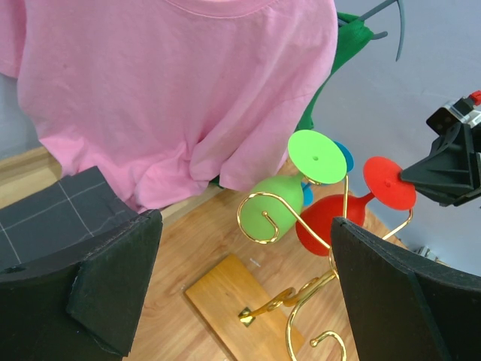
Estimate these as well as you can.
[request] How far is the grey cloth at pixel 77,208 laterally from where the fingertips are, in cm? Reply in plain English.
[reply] To line the gripper up with the grey cloth at pixel 77,208, it needs to move 29 cm left.
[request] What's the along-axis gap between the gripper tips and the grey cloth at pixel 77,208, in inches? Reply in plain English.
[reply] Depth-wise, along the approach, the grey cloth at pixel 77,208 lies in front of the fingers by 8 in.
